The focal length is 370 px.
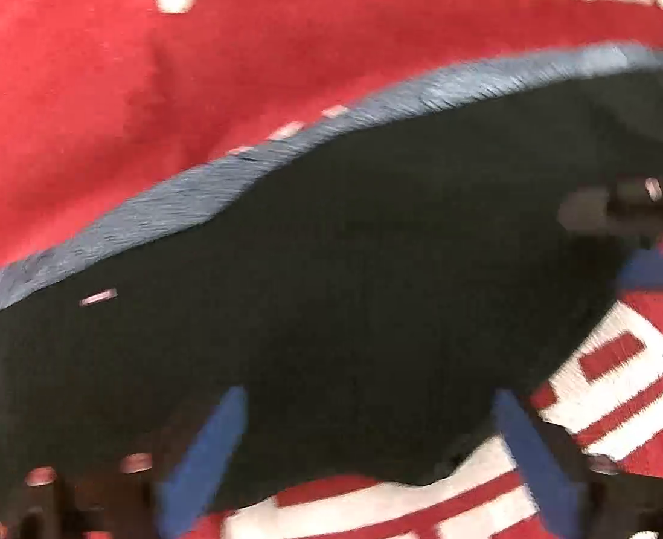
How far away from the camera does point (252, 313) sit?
7.35 inches

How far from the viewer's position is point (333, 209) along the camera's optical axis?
0.202 m

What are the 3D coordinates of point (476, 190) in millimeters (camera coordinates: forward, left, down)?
(194, -79, -45)

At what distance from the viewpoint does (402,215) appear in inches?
7.69

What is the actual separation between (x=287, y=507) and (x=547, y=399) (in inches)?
5.49

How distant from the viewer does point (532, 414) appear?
0.088 meters

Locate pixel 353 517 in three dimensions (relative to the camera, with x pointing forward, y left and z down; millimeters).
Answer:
(148, -8, 116)

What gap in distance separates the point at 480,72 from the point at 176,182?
218 millimetres

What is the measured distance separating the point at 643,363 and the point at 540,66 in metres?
0.223

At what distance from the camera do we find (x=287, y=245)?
0.199m

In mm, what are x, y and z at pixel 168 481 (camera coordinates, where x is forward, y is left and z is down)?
(67, 37, 45)

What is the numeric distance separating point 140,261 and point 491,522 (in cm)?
24.0

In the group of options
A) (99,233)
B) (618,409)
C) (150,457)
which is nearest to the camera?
(150,457)

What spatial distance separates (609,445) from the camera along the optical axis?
136 mm

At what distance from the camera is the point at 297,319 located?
0.183 metres

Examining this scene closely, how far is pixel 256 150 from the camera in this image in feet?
0.721

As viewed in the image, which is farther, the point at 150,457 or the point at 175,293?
the point at 175,293

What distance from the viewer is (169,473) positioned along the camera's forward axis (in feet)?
0.226

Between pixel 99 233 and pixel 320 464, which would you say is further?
pixel 99 233

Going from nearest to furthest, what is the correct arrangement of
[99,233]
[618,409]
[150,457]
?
[150,457]
[618,409]
[99,233]

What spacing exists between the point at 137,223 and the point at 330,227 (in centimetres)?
12.1

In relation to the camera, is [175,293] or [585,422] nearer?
[585,422]

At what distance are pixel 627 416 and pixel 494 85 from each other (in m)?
0.227
